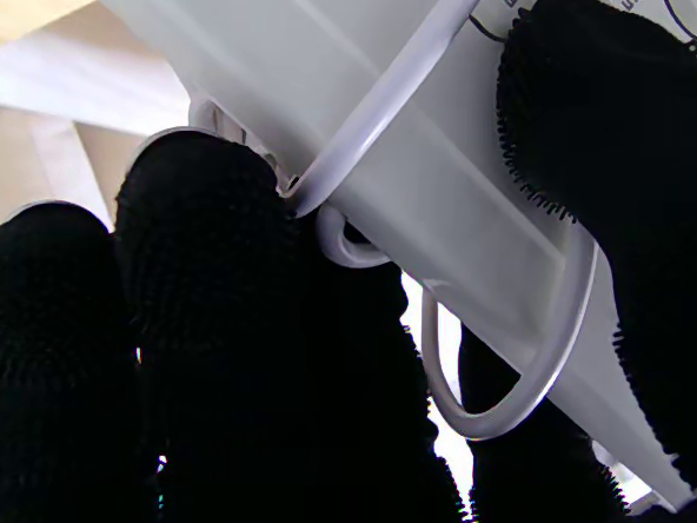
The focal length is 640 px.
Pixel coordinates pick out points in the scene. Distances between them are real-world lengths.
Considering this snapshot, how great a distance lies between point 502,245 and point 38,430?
0.232ft

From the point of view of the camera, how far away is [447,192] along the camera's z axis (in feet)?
0.312

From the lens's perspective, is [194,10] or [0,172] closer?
[194,10]

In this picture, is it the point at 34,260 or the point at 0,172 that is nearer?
the point at 34,260

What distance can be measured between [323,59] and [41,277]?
47mm

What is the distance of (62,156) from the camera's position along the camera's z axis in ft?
1.615

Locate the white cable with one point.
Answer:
(456, 19)

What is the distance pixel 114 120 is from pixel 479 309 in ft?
1.629

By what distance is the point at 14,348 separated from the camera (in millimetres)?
92

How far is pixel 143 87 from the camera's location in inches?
22.20

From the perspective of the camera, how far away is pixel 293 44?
8.9 cm

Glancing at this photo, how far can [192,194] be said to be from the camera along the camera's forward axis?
0.260 feet

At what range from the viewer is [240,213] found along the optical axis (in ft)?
0.261

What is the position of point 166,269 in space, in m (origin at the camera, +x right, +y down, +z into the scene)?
(-0.021, 0.001, 0.078)

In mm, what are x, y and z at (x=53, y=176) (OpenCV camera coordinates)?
(-205, -61, 484)

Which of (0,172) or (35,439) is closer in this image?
(35,439)

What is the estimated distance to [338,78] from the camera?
0.298ft
